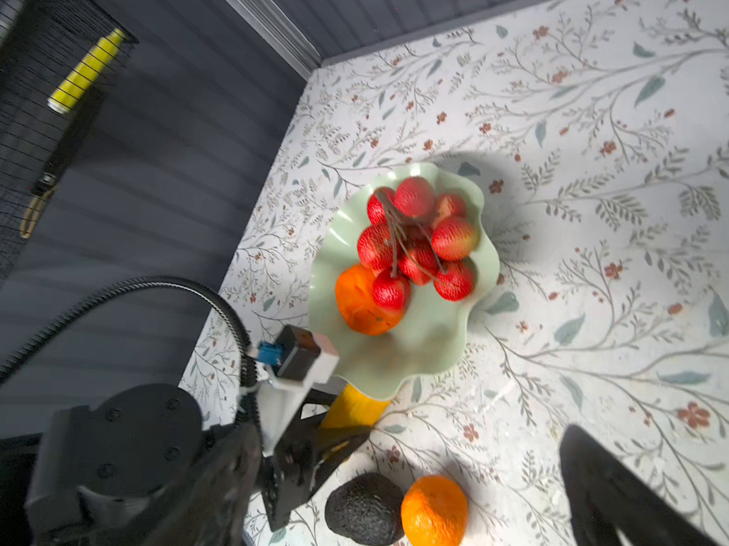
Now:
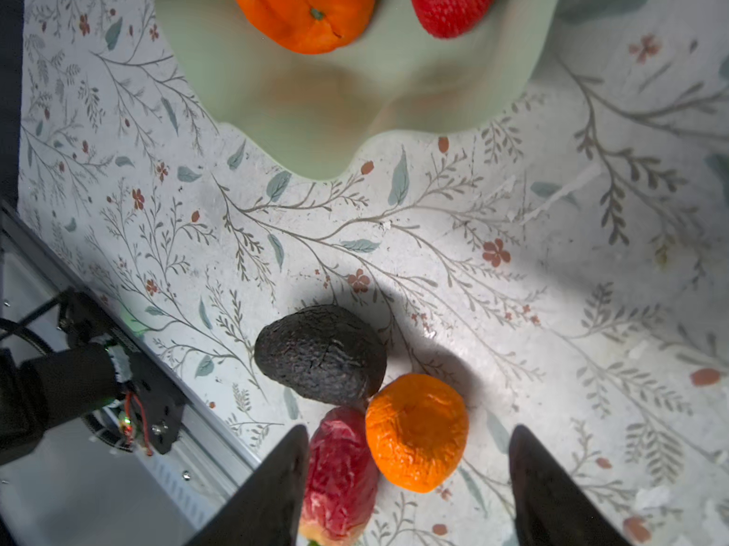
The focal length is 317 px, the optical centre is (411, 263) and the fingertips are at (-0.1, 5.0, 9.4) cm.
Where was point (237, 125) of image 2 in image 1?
[340, 374]
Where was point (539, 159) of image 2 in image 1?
[486, 377]
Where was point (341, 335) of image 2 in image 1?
[379, 492]
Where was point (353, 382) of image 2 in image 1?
[387, 526]
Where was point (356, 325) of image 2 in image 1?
[389, 486]
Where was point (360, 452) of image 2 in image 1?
out of view
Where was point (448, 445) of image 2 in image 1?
out of view
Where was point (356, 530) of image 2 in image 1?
out of view
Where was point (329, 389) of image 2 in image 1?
[372, 532]
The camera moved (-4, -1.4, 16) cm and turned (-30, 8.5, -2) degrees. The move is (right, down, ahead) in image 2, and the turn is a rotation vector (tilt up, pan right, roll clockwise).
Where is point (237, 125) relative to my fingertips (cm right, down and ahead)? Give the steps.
Match in image 1: (340, 374)
Lens distortion: small, but non-square pixels can throw off triangulation
Depth by eye ~ 14.5 cm
Right of the camera ~ -7.9 cm
Down from the camera ~ -5.9 cm
From the fingertips = (right, down, depth) - fingertips = (-7.9, -5.9, 14.5) - (-0.1, 5.0, 9.4) = (-7.8, -10.9, 5.1) cm
Between the fingers? no
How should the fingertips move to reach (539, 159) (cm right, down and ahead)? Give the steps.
Match in image 1: (486, 377)
Lens distortion: small
Corrected for the turn = (486, 377) rotated by (30, -8.5, 2) degrees = (434, 207)
Disparity in x = 434 - 539 = -105 px
Pixels from centre = 434 - 411 = 23 px
Depth = (focal length * move right - pixels from centre * move ahead) / disparity = (317 * (-4) - 23 * 16) / (-105) = (-1268 - 368) / (-105) = -1636 / (-105) = 15.6 cm
Right of the camera ~ 6.4 cm
Down from the camera ~ -4.8 cm
From the fingertips = (right, down, depth) - fingertips = (6.4, -4.8, 15.6) - (-0.1, 5.0, 9.4) = (6.5, -9.8, 6.2) cm
Between the fingers? no
